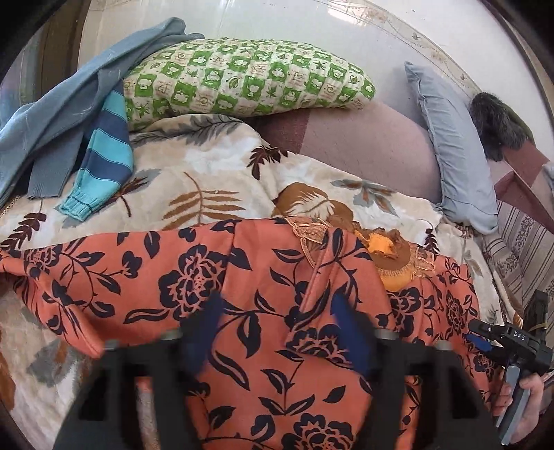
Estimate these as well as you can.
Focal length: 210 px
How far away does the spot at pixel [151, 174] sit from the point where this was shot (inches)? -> 9.8
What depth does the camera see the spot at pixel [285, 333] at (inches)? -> 6.6
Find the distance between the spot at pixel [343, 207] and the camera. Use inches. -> 13.5
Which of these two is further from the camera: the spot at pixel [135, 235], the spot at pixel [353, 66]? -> spot at pixel [353, 66]
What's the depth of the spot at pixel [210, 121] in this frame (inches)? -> 12.6
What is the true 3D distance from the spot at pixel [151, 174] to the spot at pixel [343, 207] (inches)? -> 12.0
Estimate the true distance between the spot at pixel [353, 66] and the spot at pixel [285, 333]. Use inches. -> 20.0
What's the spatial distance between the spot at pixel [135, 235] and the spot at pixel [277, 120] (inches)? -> 15.2
